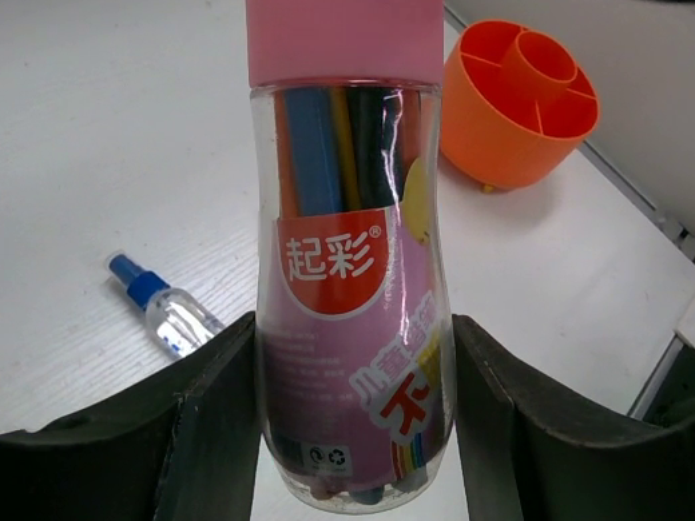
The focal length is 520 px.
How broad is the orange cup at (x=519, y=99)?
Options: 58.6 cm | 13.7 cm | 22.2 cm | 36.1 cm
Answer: 13.7 cm
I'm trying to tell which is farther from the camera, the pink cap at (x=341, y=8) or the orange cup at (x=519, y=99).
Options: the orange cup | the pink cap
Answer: the orange cup
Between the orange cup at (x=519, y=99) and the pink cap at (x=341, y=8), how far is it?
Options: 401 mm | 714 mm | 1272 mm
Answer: 401 mm
